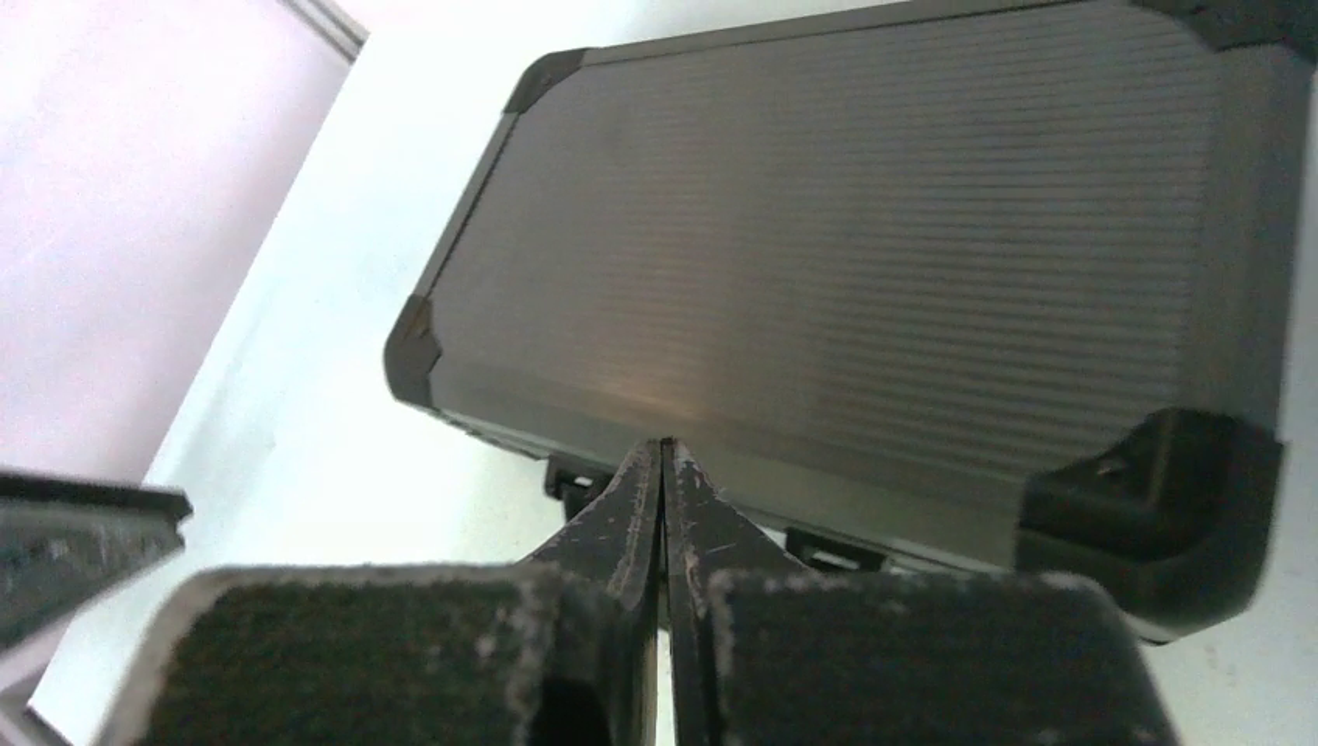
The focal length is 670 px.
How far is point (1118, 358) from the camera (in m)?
0.169
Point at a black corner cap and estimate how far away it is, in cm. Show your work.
Pixel: (555, 66)
Opposite edges: (505, 107), (575, 50)
Apparent span = sqrt((575 - 505)**2 + (107 - 50)**2) = 90 px
Physical span ~ 4.8 cm
Distance = focal length * physical span / apparent span = 670 * 4.8 / 90 = 35.7 cm
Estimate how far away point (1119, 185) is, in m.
0.186
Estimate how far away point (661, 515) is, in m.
0.099
